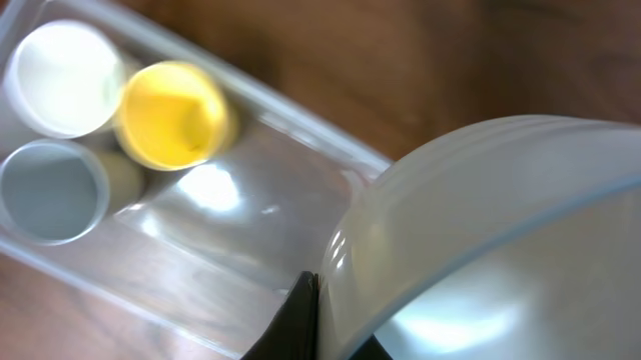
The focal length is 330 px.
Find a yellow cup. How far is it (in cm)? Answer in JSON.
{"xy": [174, 121], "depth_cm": 30.6}
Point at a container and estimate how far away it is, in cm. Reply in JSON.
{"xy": [63, 83], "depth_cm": 23.3}
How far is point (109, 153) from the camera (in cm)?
26.7
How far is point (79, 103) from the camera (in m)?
0.23
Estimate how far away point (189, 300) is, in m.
0.34
